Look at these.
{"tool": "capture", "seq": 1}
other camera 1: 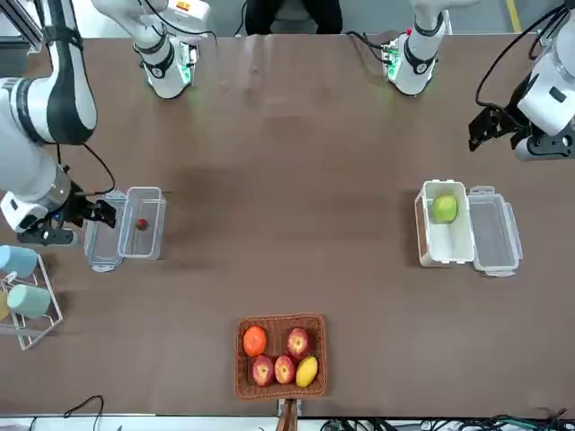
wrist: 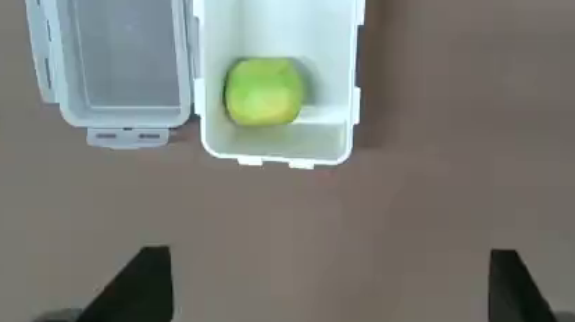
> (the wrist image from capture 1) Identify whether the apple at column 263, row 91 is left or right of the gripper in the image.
Hmm, left.
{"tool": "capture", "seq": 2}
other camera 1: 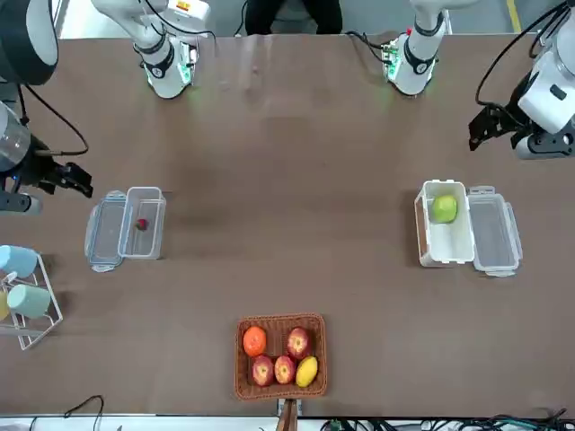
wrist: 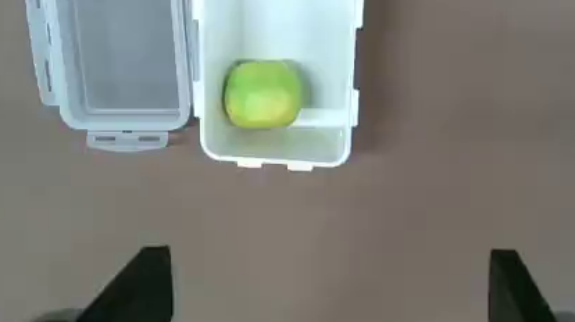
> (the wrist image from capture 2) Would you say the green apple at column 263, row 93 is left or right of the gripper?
It's left for the green apple at column 263, row 93.
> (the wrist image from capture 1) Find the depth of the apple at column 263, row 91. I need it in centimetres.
Depth: 53.8 cm.
